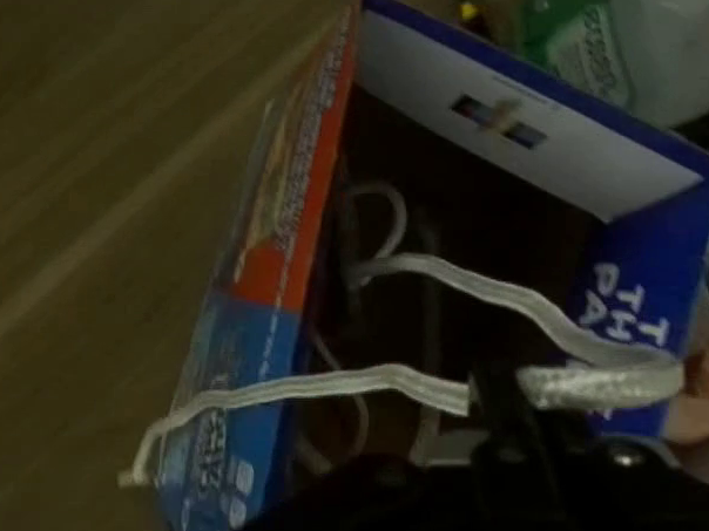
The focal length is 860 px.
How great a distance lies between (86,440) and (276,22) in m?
0.275

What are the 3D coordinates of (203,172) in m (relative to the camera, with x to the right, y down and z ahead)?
(-0.090, -0.055, 0.519)

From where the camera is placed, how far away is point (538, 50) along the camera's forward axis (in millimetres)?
495

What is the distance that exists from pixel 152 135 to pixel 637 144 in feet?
0.954

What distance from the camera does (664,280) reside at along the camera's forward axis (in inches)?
13.77

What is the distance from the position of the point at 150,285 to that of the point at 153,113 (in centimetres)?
10.1

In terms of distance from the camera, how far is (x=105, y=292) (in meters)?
0.509

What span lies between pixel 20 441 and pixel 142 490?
77 millimetres

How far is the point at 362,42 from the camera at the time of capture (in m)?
0.358

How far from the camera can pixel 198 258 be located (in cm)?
52.1

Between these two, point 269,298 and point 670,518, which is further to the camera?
point 269,298

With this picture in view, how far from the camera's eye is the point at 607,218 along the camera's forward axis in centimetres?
39.5

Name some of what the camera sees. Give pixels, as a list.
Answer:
- thin white cord [524,305]

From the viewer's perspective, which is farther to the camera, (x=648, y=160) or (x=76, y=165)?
(x=76, y=165)

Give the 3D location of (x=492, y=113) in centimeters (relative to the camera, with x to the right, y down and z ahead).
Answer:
(5.7, -6.3, 36.0)

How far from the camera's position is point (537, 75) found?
0.332m

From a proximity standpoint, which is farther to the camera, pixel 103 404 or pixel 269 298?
pixel 103 404

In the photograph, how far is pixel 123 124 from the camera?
505 millimetres
